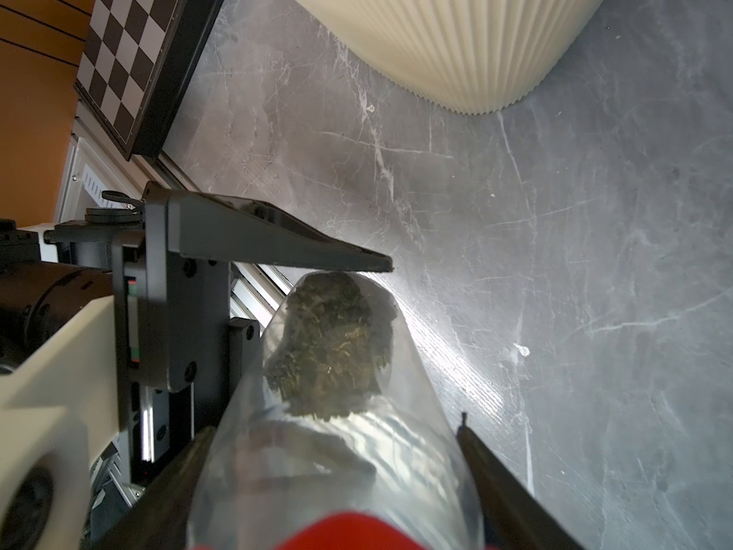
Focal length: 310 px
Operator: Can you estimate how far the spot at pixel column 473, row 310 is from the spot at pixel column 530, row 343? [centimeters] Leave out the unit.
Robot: 5.1
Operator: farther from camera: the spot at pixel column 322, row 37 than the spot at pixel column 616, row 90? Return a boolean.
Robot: True
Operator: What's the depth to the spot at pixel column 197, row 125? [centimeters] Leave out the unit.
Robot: 38.0
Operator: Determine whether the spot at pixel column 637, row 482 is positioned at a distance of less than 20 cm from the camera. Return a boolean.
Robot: False
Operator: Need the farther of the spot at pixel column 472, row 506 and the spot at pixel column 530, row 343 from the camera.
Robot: spot at pixel column 530, row 343
